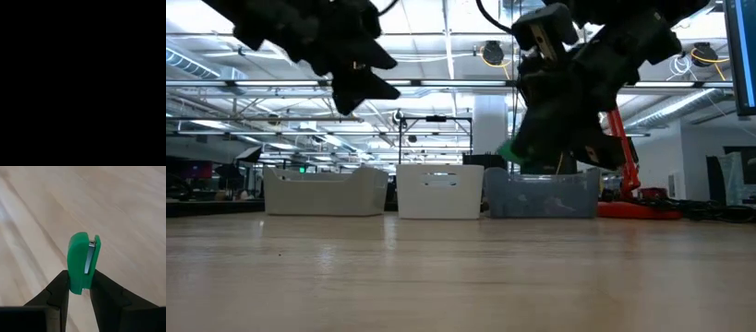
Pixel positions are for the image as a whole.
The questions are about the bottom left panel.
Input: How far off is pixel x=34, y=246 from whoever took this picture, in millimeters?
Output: around 247 mm
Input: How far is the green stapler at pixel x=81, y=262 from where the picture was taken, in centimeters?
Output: around 9.1 cm
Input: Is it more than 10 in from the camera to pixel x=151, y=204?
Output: no
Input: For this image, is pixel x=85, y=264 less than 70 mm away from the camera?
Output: no
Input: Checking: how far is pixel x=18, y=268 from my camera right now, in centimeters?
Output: around 26.8 cm
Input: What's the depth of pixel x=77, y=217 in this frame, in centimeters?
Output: around 20.3 cm
